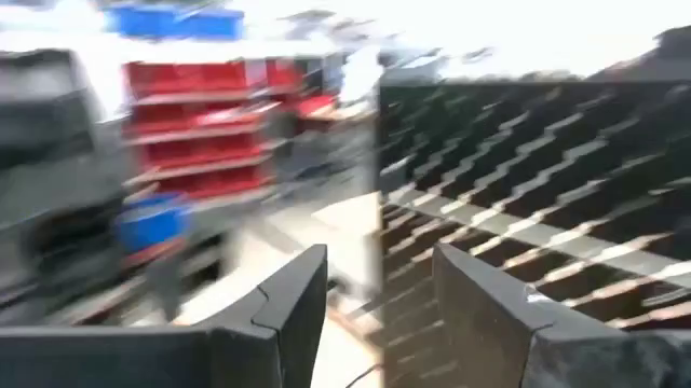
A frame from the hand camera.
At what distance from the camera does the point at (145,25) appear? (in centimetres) 290.7
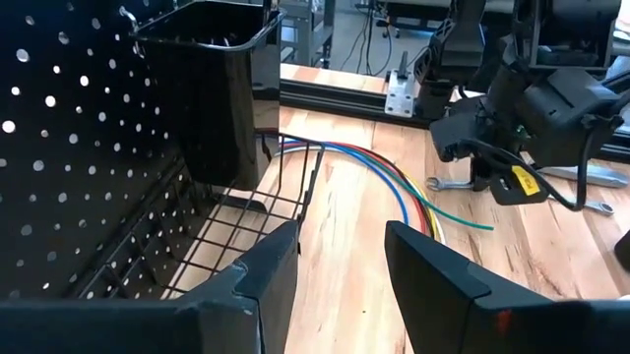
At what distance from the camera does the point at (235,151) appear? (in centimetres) 25.6
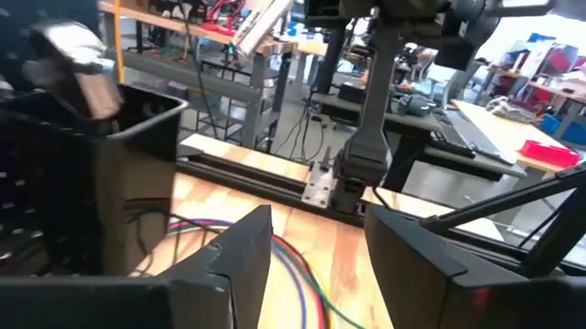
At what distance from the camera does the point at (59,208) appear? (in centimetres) 19.7
